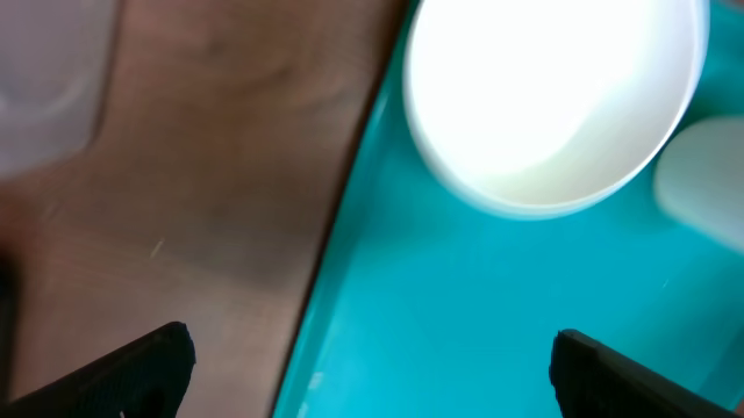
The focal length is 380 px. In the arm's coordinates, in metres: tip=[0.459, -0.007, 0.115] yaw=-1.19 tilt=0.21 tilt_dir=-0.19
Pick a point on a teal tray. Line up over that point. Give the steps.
Teal tray: pixel (453, 286)
Going straight down, the gripper lands at: (347, 216)
Gap right in the image ≈ 0.063 m
Gap up in the image ≈ -0.047 m
Image right, in the arm's axes = (cos(yaw), sin(yaw)) = (cos(-1.19), sin(-1.19)) = (0.372, -0.928)
Image up, in the arm's axes = (-sin(yaw), cos(yaw)) = (0.928, 0.372)
Move = gap right × image right + gap up × image up = 0.063 × (0.372, -0.928) + (-0.047) × (0.928, 0.372) = (-0.020, -0.076) m
Target = tip + move = (0.459, -0.007) + (-0.020, -0.076) = (0.439, -0.083) m
Length of the move = √((-0.020)² + (-0.076)²) = 0.079 m
Lined up already (within 0.02 m)? 0.079 ≥ 0.02, so no
